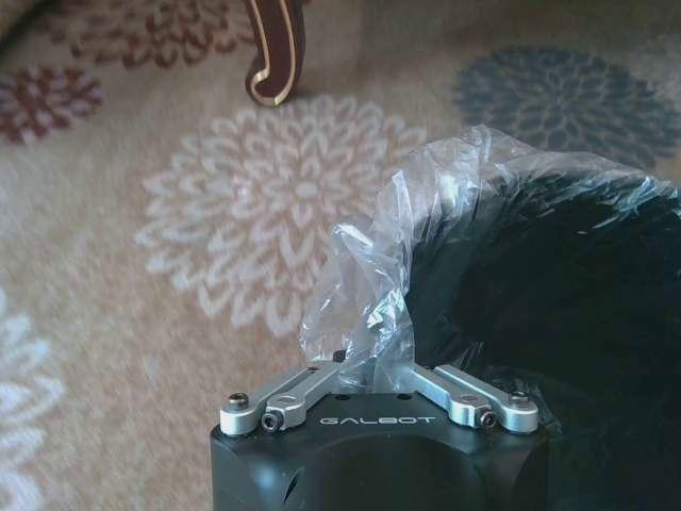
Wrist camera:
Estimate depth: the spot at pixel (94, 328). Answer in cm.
46.5 cm

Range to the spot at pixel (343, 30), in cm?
84.7 cm

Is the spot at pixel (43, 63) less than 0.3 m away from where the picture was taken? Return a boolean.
false

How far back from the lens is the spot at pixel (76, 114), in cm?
68.1 cm

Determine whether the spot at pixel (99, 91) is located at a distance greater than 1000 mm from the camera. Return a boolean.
false

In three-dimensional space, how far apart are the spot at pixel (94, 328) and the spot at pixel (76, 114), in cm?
41.4 cm

